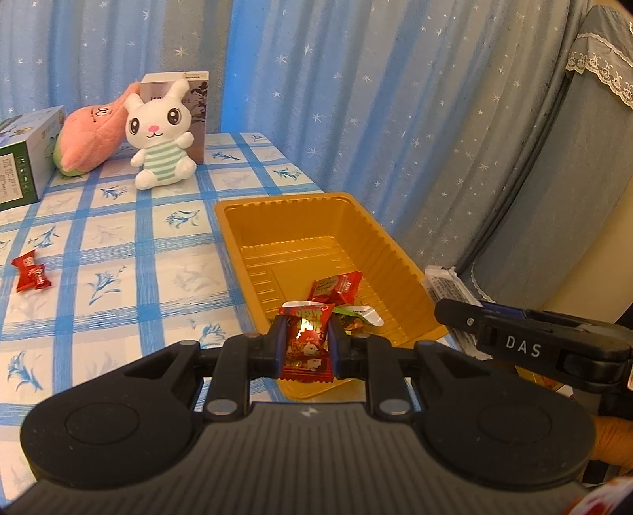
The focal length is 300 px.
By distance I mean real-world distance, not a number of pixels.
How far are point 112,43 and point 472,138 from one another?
4.044 ft

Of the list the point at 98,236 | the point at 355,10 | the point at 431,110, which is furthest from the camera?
the point at 431,110

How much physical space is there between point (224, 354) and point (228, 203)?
325 mm

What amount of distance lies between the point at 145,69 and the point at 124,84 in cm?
7.7

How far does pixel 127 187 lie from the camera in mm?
473

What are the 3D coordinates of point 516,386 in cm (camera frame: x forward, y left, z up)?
(5.7, -5.4, -3.6)

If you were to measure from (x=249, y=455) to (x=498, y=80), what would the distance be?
1.209 metres

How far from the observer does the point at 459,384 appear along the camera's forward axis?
64 mm

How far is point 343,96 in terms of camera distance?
29.43 inches

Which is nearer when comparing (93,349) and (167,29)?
(93,349)

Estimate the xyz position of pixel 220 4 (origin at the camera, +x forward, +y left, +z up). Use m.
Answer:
(0.500, 0.211, 0.589)

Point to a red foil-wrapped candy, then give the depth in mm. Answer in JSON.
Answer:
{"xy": [306, 333], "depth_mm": 141}

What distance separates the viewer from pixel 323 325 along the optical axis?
14.3 centimetres

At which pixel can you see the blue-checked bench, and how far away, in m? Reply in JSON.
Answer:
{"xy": [118, 237], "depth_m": 0.376}

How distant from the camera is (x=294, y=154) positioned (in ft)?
2.791

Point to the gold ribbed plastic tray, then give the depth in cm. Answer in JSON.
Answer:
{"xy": [253, 222], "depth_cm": 40.9}

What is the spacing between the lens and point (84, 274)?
1.026 ft

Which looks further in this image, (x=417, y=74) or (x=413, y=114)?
(x=413, y=114)

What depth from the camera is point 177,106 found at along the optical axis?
43.5 cm

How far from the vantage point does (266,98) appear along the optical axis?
740 millimetres
